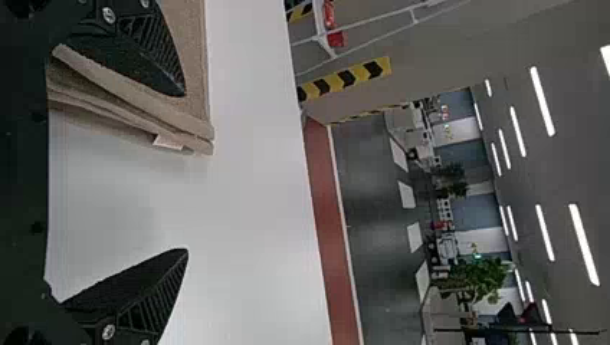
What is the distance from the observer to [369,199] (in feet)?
13.625

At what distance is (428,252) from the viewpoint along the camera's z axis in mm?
8299

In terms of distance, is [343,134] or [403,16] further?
[343,134]

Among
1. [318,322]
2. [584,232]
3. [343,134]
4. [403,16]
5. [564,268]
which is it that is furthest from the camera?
[564,268]

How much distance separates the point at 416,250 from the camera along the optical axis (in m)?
6.741

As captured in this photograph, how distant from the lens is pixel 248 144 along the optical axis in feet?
1.261

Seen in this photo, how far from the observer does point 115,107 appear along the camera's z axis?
220 millimetres

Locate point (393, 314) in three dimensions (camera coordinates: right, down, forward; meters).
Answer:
(1.088, 1.859, 4.038)

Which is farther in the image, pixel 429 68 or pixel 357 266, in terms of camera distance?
pixel 357 266

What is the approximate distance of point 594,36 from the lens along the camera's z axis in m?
2.022

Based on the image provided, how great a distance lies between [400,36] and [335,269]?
1.939 m

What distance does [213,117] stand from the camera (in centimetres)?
33.6

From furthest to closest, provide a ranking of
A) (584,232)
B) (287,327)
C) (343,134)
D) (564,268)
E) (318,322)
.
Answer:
(564,268), (584,232), (343,134), (318,322), (287,327)

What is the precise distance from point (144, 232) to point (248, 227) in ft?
0.427

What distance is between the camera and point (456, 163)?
42.278 ft

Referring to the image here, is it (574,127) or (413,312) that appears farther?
(413,312)

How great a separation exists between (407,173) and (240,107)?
26.469 ft

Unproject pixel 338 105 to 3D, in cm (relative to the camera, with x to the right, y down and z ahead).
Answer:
(24.1, -54.3, 258.6)

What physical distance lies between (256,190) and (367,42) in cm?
189.2

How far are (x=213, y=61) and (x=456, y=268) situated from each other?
9417 mm

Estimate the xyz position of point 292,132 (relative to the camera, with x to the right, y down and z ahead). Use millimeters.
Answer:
(-27, -61, 499)

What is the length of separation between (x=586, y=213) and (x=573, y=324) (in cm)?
345.9

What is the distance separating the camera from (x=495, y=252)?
12.423 metres
